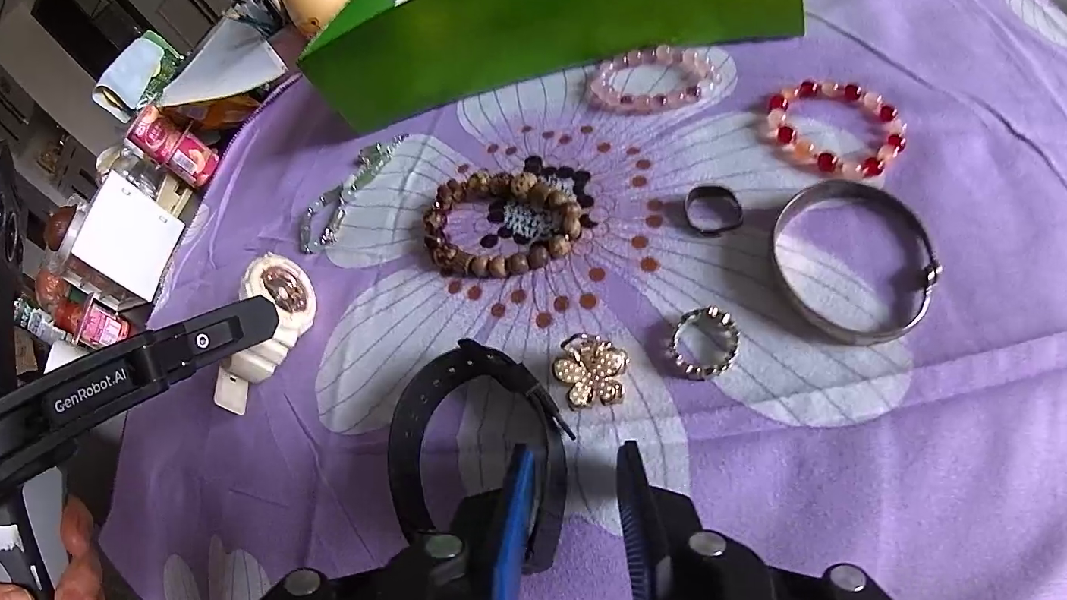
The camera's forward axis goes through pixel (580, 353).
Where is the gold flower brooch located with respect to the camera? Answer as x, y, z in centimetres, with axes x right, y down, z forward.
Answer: (0.4, 0.9, 13.5)
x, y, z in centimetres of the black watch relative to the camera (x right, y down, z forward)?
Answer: (-3.9, 3.1, 15.4)
